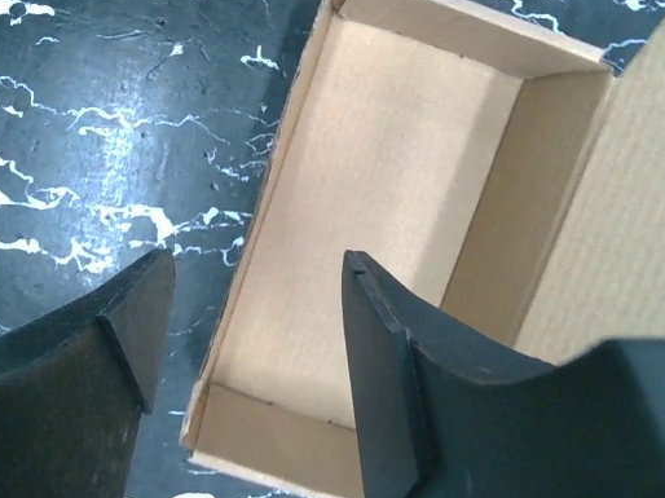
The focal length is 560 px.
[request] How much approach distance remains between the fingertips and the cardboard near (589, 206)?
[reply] 3.3 centimetres.
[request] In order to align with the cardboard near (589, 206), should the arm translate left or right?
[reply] Looks like right.
